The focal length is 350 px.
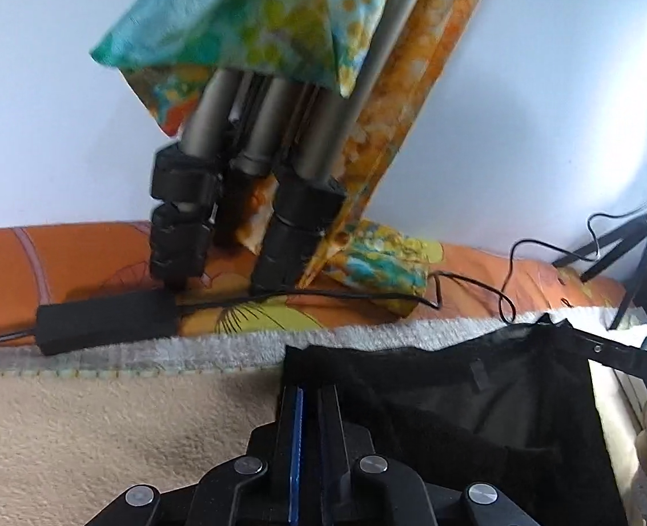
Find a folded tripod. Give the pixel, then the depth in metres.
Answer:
(301,204), 0.141 metres

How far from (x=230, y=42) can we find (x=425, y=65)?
0.275ft

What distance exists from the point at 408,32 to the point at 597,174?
30.2 cm

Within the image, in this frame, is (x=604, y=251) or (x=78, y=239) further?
(x=604, y=251)

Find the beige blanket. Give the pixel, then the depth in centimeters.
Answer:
(31,458), 7.8 centimeters

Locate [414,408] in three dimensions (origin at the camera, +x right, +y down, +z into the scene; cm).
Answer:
(4.2, 6.5, 14.6)

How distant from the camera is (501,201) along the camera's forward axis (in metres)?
0.277

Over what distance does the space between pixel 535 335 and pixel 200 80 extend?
247 mm

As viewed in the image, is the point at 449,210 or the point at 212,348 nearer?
the point at 212,348

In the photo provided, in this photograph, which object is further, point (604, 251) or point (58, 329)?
point (604, 251)

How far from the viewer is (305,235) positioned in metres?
0.152

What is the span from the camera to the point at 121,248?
16.8 centimetres

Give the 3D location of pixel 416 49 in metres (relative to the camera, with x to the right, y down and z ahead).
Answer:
(0.038, -0.089, 0.121)

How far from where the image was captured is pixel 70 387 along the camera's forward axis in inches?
4.09

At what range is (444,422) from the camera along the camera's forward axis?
143mm

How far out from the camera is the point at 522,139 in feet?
0.743

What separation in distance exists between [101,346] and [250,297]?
7.7 centimetres

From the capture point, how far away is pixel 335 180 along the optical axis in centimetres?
14.4

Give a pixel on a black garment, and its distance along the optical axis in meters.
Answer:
[477, 418], 0.159 meters

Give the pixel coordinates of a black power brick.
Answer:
(105, 321)

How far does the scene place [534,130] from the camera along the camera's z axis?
0.727ft
